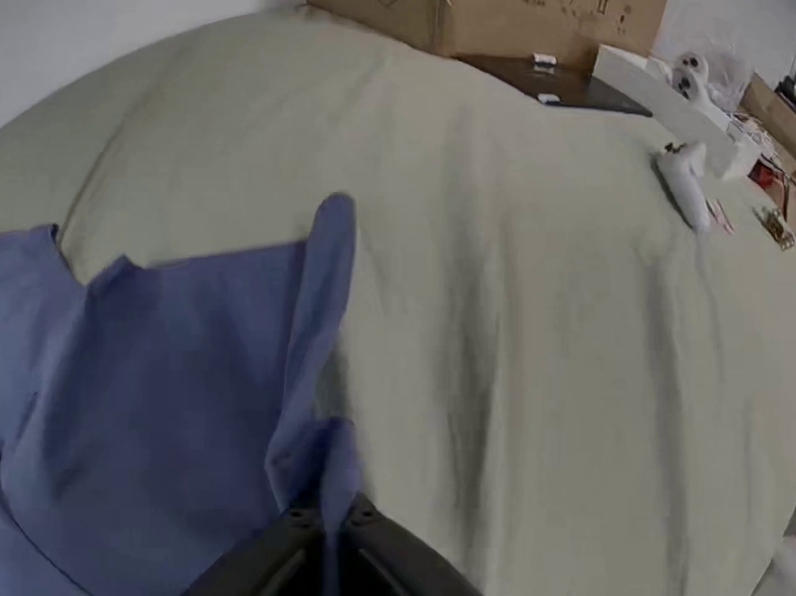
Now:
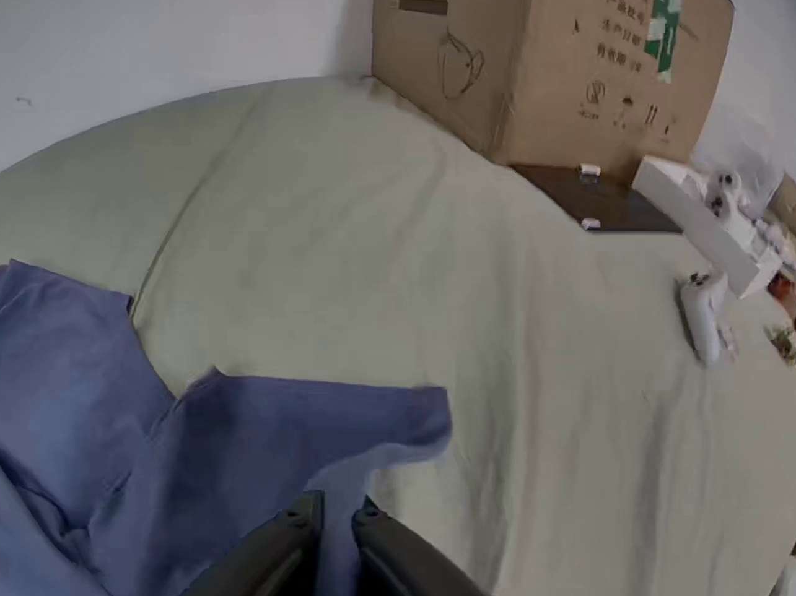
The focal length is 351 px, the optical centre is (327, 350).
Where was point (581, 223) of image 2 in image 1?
[537, 98]
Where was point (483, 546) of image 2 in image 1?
[463, 417]
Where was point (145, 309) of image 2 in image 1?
[73, 236]
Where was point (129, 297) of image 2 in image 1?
[54, 225]
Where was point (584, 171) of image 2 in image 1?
[538, 60]
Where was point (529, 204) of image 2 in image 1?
[477, 84]
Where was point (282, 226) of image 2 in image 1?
[207, 130]
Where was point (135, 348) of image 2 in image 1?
[61, 269]
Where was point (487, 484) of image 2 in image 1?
[457, 342]
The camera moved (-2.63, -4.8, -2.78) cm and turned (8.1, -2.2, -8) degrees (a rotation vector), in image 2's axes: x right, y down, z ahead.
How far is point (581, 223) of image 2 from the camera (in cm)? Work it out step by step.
Match in image 1: (537, 98)
Lens distortion: too large to triangulate
Depth ≈ 31.8 cm
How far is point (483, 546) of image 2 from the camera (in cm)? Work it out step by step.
Match in image 1: (463, 417)
Lens distortion: too large to triangulate
Depth ≈ 15.0 cm
